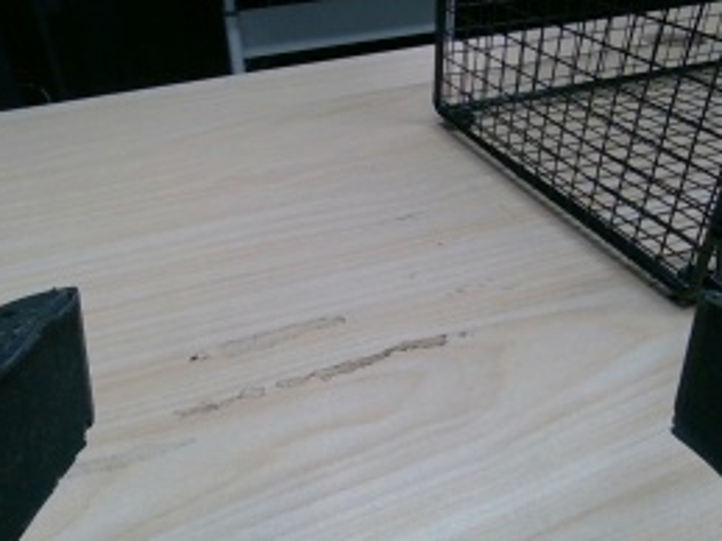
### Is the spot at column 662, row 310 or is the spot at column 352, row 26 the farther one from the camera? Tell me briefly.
I'd go with the spot at column 352, row 26.

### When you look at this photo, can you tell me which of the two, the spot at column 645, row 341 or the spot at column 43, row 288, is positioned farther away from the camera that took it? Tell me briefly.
It's the spot at column 43, row 288.

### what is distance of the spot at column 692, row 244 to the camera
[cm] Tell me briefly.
Around 22.8 centimeters.

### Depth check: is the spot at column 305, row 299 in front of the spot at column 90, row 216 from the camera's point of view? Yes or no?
yes

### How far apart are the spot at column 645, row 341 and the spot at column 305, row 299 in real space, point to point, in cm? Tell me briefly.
Roughly 12.1 centimeters in a straight line.

